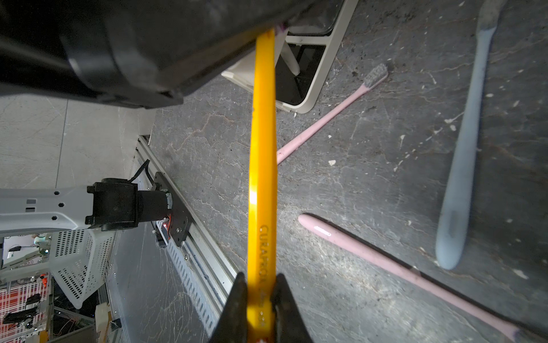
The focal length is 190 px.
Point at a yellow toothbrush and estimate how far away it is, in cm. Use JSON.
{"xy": [263, 167], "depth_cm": 7.2}
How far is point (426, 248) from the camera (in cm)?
15.6
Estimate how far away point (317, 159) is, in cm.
22.2
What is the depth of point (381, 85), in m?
0.185
